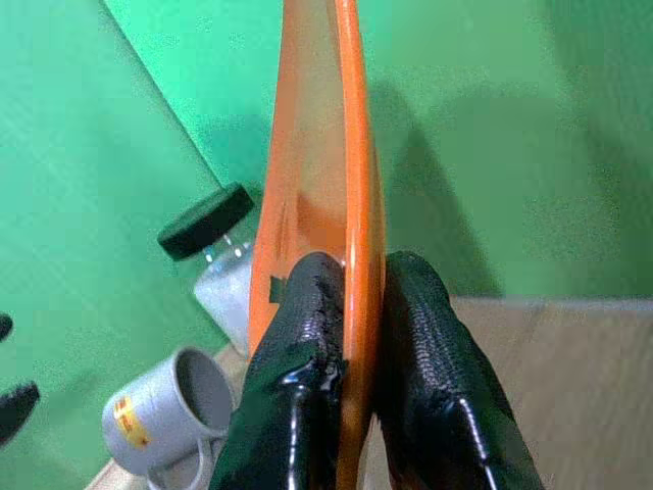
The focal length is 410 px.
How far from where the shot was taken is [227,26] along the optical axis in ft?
1.01

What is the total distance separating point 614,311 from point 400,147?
0.17 m

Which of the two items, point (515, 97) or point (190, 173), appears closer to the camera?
point (515, 97)

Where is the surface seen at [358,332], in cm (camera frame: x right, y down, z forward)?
(0.5, 1.4, 6.3)

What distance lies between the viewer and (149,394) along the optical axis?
33.3 cm

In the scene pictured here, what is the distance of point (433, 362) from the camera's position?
0.199 ft

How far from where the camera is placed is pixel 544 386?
243mm

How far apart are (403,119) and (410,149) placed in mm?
20

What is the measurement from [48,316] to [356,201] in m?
0.44

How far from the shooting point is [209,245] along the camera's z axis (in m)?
0.37

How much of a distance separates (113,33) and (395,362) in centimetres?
49.6

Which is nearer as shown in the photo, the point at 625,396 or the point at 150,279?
the point at 625,396

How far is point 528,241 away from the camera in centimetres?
25.5

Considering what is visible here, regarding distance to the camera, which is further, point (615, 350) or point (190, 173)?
point (190, 173)

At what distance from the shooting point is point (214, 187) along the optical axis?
1.554ft

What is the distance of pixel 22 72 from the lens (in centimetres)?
40.0

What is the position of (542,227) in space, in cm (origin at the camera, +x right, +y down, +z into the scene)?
(12.8, -0.8, 24.3)

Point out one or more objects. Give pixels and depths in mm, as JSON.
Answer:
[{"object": "grey mug", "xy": [168, 412], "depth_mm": 322}]
